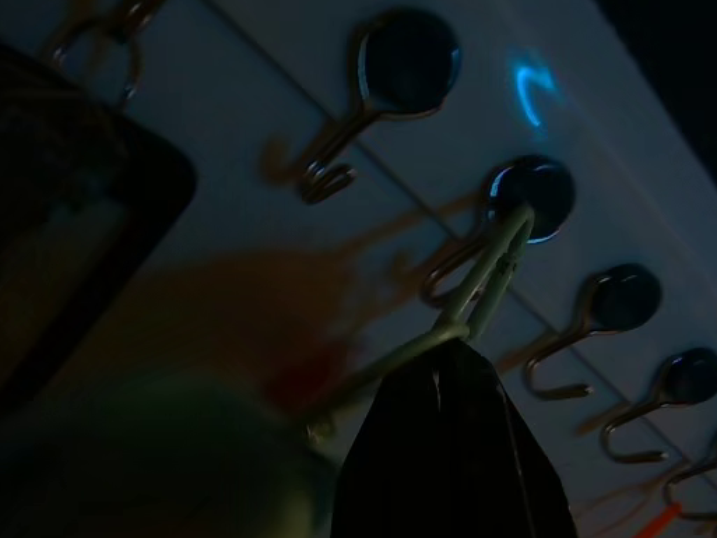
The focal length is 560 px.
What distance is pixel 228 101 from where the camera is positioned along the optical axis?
11.5 cm

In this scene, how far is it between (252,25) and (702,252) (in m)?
0.127

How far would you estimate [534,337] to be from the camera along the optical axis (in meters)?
0.156

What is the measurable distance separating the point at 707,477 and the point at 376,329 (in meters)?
0.145

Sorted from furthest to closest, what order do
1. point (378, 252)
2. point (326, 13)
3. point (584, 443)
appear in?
point (584, 443) > point (378, 252) > point (326, 13)

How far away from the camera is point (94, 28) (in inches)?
4.16

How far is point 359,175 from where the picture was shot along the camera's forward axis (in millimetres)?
127

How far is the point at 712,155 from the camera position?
0.138 metres

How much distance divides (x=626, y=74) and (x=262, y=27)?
80 mm

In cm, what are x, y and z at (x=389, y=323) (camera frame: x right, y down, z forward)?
(0.8, 1.4, 14.9)

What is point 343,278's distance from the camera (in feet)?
0.459

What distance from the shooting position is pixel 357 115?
0.120 meters

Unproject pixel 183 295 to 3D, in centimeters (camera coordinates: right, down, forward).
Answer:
(-4.0, 0.6, 13.5)

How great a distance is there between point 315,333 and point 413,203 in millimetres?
42

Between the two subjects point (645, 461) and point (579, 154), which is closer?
point (579, 154)

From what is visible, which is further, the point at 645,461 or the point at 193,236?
the point at 645,461

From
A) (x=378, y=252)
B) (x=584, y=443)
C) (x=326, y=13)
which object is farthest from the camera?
(x=584, y=443)

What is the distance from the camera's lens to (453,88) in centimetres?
12.1

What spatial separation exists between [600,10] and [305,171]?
0.071 m

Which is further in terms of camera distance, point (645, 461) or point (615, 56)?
point (645, 461)

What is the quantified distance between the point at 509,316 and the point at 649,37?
0.074 m

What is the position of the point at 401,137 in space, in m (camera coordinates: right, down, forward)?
(0.009, -0.028, 0.124)

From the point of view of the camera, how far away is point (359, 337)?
149 millimetres
